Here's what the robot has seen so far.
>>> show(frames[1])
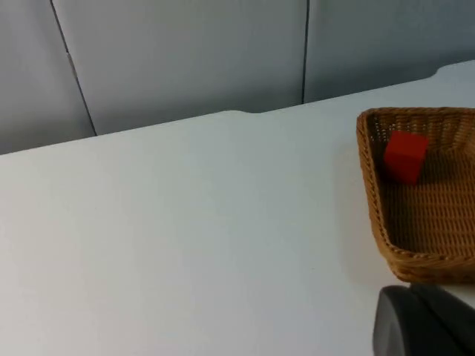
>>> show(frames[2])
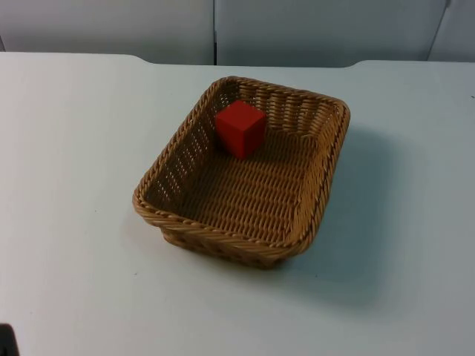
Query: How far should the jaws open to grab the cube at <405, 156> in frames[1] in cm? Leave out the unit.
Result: 5
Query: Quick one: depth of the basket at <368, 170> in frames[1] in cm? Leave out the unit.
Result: 59
